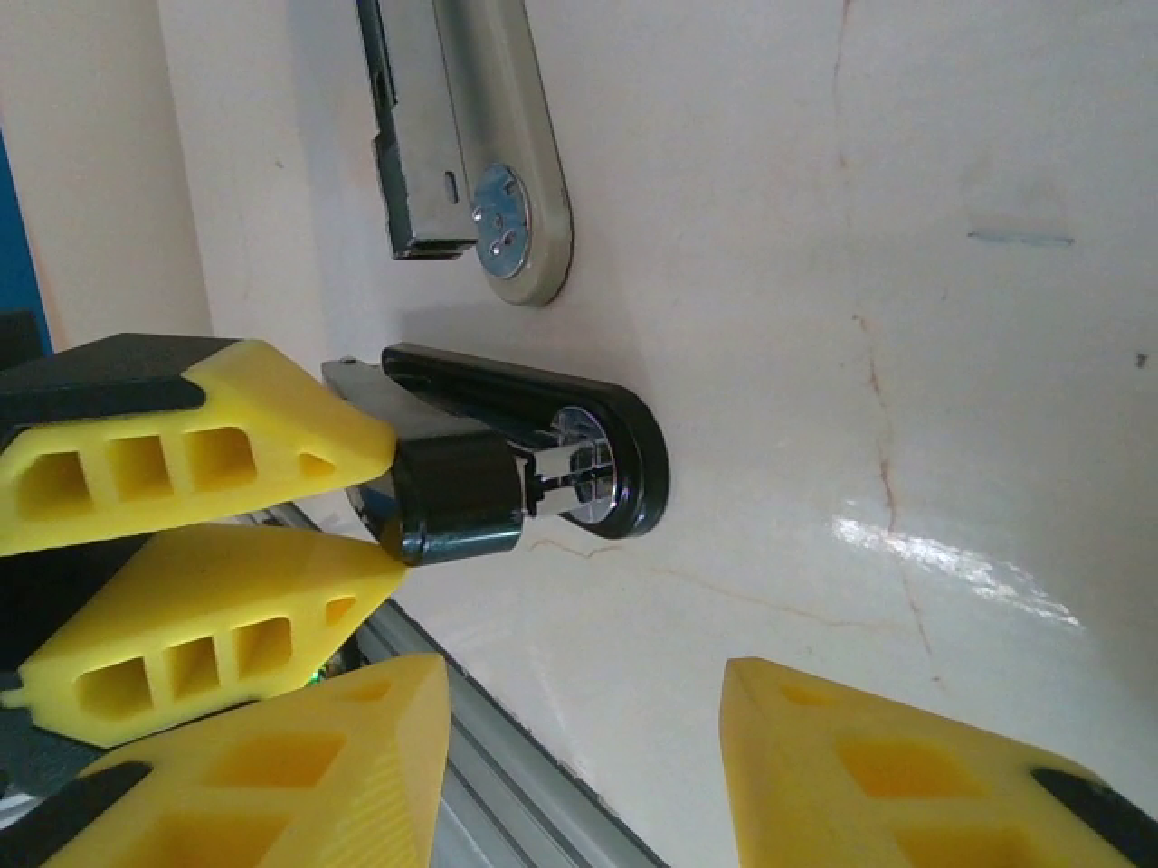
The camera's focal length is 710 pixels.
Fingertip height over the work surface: 5.5 cm
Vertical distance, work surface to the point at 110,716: 11.0 cm
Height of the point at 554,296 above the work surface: 0.0 cm
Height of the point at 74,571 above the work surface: 11.2 cm
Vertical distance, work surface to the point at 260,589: 8.3 cm
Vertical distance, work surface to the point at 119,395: 9.9 cm
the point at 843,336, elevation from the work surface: 0.0 cm
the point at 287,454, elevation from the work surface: 7.6 cm
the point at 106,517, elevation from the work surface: 10.4 cm
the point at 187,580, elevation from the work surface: 9.4 cm
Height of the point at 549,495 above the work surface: 2.4 cm
